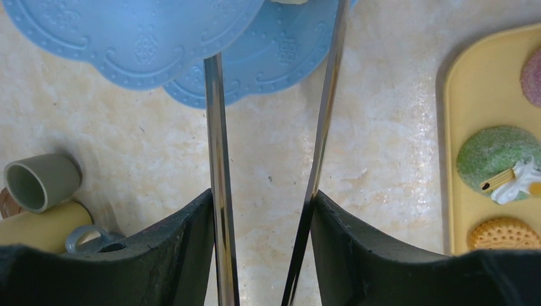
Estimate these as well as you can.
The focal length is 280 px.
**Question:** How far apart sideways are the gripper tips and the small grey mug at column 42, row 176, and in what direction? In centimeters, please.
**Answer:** 25.9 centimeters left, roughly.

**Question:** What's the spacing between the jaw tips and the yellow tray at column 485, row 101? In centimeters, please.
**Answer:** Something like 18.4 centimeters.

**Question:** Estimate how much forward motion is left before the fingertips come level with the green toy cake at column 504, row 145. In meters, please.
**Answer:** About 0.047 meters, forward only.

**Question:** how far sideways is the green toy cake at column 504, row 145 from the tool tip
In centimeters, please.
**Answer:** Roughly 16.7 centimeters right for the green toy cake at column 504, row 145.

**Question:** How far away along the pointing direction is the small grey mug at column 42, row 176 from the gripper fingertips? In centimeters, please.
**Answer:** 10.3 centimeters or so.

